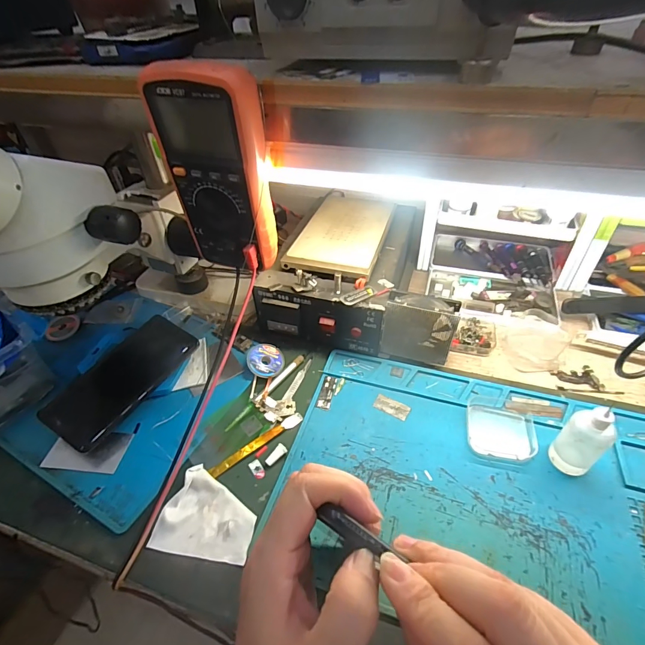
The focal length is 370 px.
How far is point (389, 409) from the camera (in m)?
0.414
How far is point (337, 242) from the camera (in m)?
0.498
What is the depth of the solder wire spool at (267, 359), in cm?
46.1
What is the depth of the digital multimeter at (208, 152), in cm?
33.6
